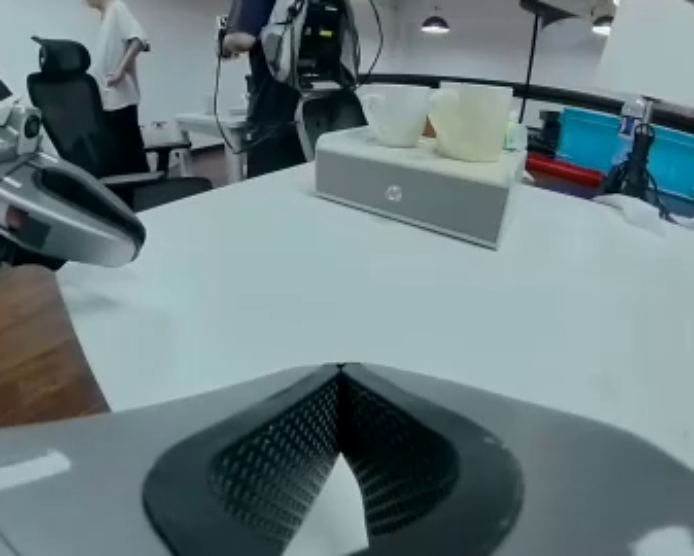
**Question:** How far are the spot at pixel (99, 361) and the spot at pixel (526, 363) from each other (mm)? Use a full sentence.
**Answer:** The vector from the spot at pixel (99, 361) to the spot at pixel (526, 363) has a length of 270 mm.

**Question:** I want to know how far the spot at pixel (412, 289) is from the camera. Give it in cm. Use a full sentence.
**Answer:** Along the camera's viewing axis, the spot at pixel (412, 289) is 25.3 cm out.

